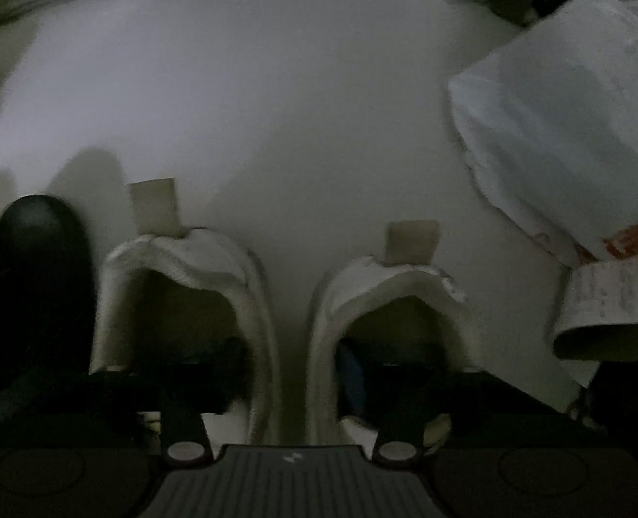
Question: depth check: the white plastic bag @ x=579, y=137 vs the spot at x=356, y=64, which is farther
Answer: spot at x=356, y=64

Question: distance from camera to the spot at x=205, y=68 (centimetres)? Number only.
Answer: 25.1

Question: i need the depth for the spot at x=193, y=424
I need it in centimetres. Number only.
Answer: 6.5

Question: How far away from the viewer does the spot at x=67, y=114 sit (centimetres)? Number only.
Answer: 24.0

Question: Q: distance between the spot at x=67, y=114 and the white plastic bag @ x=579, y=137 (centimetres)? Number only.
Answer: 37.7

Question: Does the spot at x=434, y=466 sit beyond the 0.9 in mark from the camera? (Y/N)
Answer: Y

